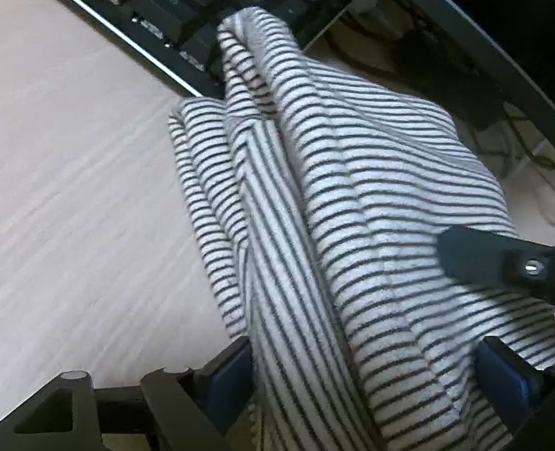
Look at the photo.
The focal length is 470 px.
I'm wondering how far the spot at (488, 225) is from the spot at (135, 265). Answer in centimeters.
approximately 13.5 cm

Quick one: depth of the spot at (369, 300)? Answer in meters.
approximately 0.127 m

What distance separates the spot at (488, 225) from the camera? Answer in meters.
approximately 0.175 m

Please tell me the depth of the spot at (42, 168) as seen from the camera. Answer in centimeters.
approximately 16.4 cm

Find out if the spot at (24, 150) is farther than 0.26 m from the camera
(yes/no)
no

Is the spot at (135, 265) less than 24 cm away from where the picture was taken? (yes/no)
yes

